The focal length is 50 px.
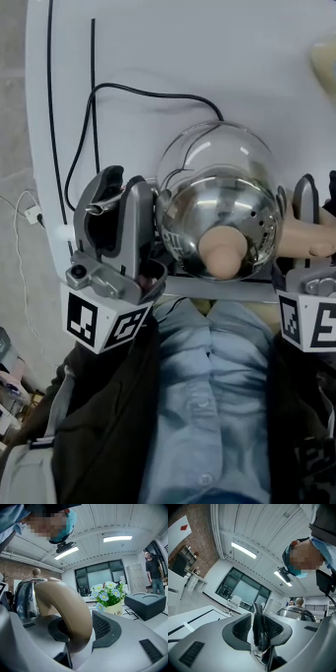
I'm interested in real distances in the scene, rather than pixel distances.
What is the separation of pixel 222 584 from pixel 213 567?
1.32 meters

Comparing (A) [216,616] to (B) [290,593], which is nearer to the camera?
(A) [216,616]

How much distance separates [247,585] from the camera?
3604 mm

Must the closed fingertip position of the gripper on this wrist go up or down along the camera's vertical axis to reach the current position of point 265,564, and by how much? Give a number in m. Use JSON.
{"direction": "up", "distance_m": 1.255}

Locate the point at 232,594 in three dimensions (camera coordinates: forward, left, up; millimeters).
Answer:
(3177, 1293, -420)

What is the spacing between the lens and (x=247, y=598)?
135.77 inches

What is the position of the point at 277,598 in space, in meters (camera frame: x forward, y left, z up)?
(3.833, -2.180, -0.914)

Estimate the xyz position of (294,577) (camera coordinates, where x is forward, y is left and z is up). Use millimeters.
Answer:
(1855, -2004, 488)

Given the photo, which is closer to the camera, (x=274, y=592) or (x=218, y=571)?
(x=218, y=571)

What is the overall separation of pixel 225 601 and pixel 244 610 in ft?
4.16

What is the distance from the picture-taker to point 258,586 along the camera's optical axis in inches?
152.63

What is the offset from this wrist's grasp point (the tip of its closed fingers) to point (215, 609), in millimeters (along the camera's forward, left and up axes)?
(227, 317, -116)

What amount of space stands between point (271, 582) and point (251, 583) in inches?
59.75

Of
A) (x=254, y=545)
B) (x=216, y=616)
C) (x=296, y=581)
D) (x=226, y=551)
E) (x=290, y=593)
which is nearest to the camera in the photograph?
(x=216, y=616)

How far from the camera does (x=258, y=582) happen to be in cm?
391.2

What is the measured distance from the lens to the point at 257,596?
366.4cm

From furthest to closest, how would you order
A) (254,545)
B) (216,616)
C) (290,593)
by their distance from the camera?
1. (290,593)
2. (254,545)
3. (216,616)

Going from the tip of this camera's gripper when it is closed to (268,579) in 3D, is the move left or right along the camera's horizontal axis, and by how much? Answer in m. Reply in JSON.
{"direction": "right", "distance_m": 1.184}

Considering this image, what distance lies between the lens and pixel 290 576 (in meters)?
1.80

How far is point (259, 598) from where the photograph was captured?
373.9cm

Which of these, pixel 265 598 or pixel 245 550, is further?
pixel 265 598

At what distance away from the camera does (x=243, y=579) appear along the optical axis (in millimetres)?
3611

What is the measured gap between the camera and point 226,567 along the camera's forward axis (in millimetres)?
3086

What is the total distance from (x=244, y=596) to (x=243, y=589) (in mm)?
461

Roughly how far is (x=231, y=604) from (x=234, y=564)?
265.0 cm

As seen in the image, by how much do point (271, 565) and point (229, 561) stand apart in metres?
2.89

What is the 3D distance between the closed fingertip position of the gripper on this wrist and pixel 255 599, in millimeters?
3569
